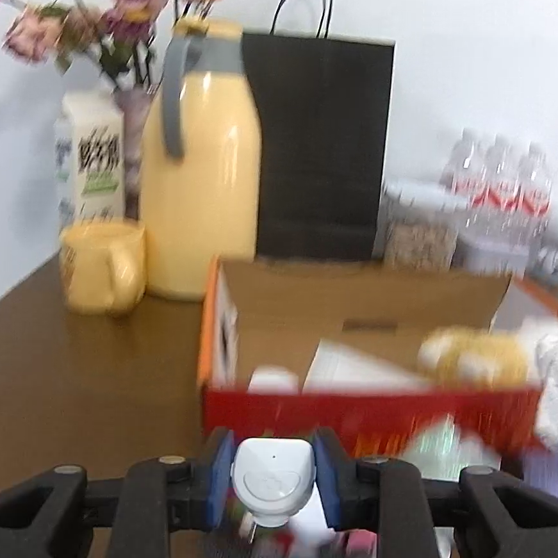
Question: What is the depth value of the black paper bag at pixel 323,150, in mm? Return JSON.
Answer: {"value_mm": 614}

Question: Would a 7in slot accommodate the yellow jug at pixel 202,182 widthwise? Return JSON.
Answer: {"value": true}

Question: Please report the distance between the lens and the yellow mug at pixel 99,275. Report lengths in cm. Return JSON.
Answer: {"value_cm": 47.0}

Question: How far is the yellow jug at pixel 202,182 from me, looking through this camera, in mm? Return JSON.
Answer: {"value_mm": 487}

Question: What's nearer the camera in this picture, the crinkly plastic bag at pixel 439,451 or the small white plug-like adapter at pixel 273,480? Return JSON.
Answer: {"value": "small white plug-like adapter"}

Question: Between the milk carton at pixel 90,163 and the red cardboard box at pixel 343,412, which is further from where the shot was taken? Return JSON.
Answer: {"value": "milk carton"}

